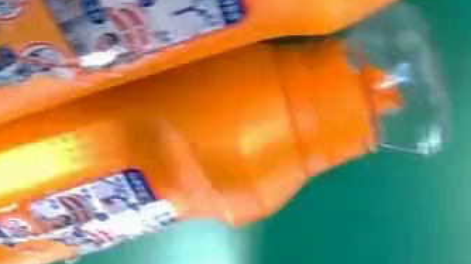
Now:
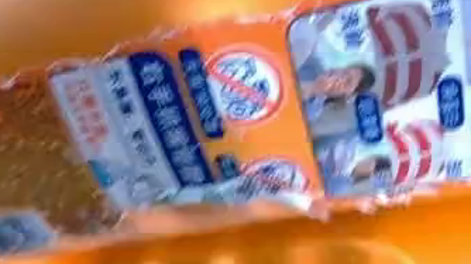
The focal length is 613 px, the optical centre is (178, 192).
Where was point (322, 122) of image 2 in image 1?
[61, 12]
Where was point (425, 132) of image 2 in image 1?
[132, 11]
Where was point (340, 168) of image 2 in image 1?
[85, 46]
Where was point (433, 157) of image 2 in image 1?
[146, 29]
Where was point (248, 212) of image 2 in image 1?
[33, 89]
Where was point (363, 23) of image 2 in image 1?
out of view
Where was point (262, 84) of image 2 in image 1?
out of view
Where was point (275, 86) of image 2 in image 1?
out of view
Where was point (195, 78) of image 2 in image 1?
out of view
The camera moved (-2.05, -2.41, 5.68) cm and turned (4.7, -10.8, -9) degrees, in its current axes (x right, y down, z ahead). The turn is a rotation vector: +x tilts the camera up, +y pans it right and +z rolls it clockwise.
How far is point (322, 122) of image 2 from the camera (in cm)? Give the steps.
Same point in image 1: (61, 12)
Lens distortion: small
Without the rotation = (61, 12) rotated by (-4.7, 10.8, 9) degrees = (203, 61)
Parallax in x = 203 - 322 = -119 px
Pixels from centre = 203 - 178 = 25 px
Depth = (focal length * move right - pixels from centre * move ahead) / parallax = (613 * (-2.05) - 25 * 5.68) / (-119) = (-1256.65 - 142) / (-119) = -1398.65 / (-119) = 11.8 cm
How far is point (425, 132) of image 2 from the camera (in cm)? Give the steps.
Same point in image 1: (132, 11)
Lens distortion: small
Without the rotation = (132, 11) rotated by (-4.7, 10.8, 9) degrees = (272, 67)
Parallax in x = 272 - 425 = -153 px
Pixels from centre = 272 - 178 = 94 px
Depth = (focal length * move right - pixels from centre * move ahead) / parallax = (613 * (-2.05) - 94 * 5.68) / (-153) = (-1256.65 - 533.92) / (-153) = -1790.57 / (-153) = 11.7 cm
